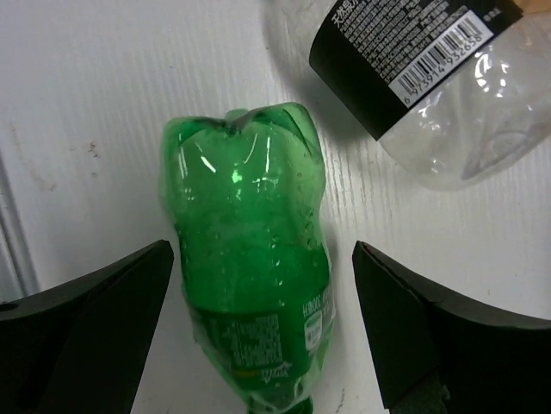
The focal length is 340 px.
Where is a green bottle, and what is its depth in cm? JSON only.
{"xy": [244, 174], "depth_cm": 11.0}
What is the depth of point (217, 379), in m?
0.181
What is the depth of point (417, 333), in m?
0.084
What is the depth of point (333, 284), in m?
0.176
